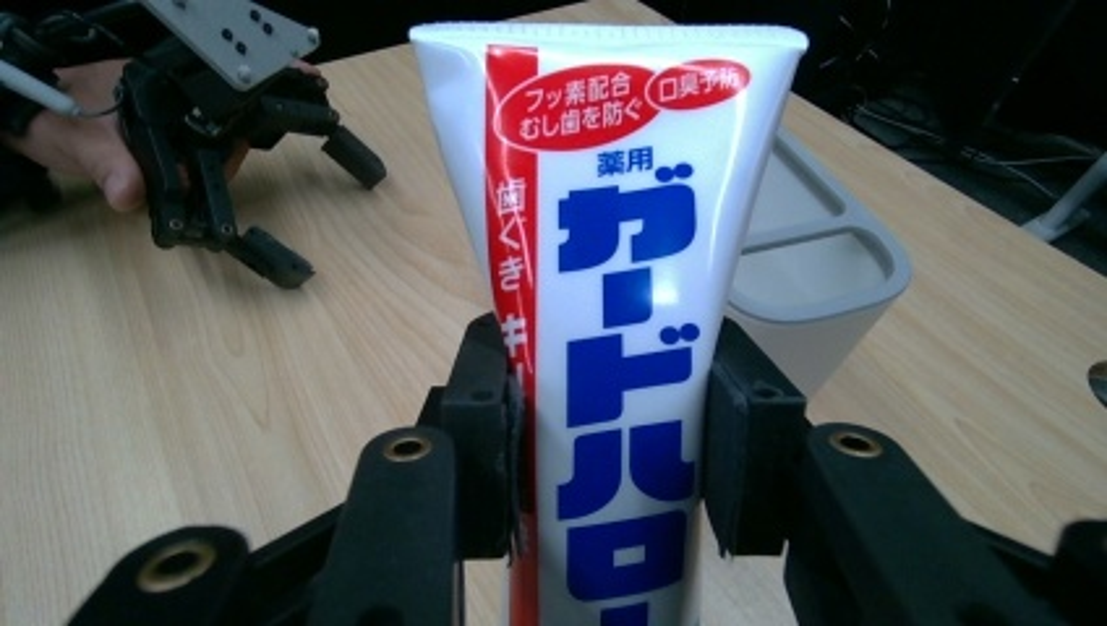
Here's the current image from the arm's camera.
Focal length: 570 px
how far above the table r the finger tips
The tips are 15.6 centimeters up.
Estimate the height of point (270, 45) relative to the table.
It's 11.6 centimeters up.
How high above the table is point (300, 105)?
It's 5.9 centimeters up.
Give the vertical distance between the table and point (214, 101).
Its height is 9.3 centimeters.
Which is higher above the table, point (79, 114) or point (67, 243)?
Point (79, 114) is higher.
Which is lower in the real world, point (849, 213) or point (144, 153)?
Point (144, 153) is lower.
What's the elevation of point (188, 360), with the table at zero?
Its height is 0.0 centimeters.
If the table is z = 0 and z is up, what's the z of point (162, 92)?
Its height is 9.6 centimeters.
